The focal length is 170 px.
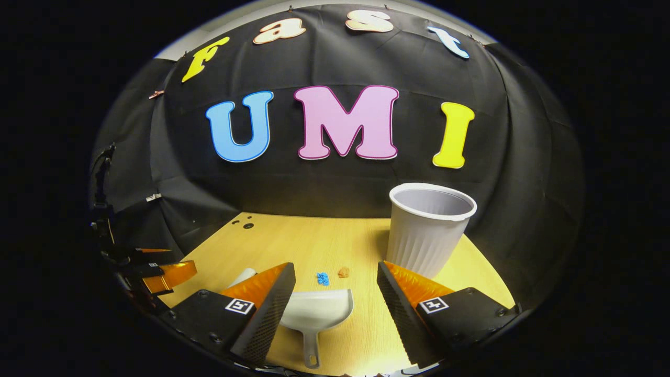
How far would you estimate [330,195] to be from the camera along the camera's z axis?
0.653 meters

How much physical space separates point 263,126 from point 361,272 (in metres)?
0.632

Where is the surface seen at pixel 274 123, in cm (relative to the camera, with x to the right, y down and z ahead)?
(-22.0, -27.9, 52.0)

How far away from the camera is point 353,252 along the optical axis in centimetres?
52.6

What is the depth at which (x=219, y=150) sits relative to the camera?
556 mm

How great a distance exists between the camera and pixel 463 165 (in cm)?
50.7

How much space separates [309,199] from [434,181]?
1.657ft

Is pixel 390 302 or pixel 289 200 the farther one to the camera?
pixel 289 200

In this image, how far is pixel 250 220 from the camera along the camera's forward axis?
2.434 ft

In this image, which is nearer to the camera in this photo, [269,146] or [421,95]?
[421,95]

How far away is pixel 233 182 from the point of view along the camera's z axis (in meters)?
0.654

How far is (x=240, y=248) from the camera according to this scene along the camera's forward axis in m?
0.529

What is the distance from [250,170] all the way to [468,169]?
0.889 m

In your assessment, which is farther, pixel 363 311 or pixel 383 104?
pixel 383 104

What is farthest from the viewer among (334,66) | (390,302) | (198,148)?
(198,148)

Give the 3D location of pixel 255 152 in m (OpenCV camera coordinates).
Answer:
(-0.309, -0.173, 0.569)

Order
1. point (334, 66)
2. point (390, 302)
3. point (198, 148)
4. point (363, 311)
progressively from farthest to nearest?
point (198, 148), point (334, 66), point (363, 311), point (390, 302)

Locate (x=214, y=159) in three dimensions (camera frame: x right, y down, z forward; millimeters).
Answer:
(-539, -164, 587)

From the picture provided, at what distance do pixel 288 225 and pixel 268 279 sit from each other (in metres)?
0.619

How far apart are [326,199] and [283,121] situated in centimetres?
37.2

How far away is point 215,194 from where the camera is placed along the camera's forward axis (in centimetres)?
68.0

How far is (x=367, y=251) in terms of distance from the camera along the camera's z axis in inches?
20.67

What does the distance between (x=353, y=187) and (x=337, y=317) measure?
490mm
